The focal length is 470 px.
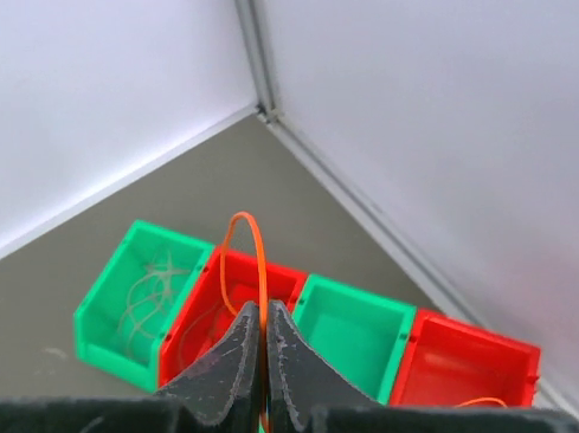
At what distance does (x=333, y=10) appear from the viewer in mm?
513

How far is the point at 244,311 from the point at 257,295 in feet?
1.560

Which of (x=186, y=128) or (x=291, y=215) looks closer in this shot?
(x=291, y=215)

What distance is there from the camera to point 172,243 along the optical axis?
57.6 centimetres

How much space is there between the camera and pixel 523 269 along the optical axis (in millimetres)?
457

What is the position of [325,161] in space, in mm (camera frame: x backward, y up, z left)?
(-716, 83, -53)

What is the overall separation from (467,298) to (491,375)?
98mm

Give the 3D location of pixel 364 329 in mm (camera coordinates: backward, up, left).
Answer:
(-554, -136, -90)

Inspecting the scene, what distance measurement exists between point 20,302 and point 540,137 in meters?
0.667

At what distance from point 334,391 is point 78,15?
2.080ft

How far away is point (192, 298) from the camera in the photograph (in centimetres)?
52.1

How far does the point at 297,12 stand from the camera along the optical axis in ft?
1.908

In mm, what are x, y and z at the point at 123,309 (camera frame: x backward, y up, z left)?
(-592, -121, 217)

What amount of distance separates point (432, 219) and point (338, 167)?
0.618 feet

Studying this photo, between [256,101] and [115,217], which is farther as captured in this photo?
[256,101]

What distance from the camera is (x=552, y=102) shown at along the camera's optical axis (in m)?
0.338

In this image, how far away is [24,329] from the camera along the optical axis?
616 mm

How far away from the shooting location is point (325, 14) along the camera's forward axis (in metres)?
0.531

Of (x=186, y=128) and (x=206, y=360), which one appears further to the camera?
(x=186, y=128)

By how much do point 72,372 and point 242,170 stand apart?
37.3cm

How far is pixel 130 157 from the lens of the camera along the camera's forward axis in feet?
2.467

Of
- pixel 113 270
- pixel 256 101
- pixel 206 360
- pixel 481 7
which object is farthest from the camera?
pixel 256 101

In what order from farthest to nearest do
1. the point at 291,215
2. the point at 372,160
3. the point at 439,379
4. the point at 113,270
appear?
the point at 291,215
the point at 372,160
the point at 113,270
the point at 439,379
